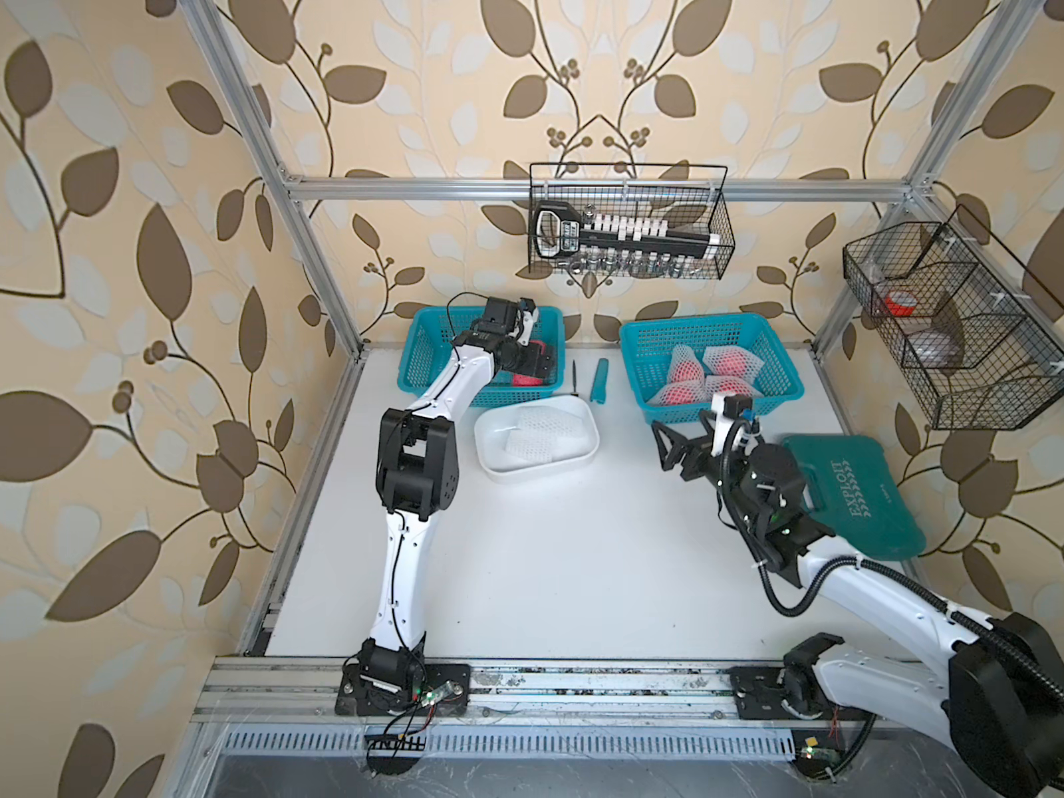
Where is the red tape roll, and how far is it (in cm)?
(898, 304), 82.5 cm
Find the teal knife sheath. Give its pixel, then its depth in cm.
(597, 394), 114.0 cm
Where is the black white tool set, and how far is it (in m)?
(560, 230), 0.851 m
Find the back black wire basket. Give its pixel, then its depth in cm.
(586, 218), 81.9 cm
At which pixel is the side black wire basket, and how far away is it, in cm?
(981, 343), 74.5 cm
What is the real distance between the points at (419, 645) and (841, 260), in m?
0.946
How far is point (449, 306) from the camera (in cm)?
90.2
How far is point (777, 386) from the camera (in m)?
1.073
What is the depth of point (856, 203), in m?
0.980
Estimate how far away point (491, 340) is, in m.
0.787
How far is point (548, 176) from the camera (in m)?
0.933
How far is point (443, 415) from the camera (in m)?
0.636
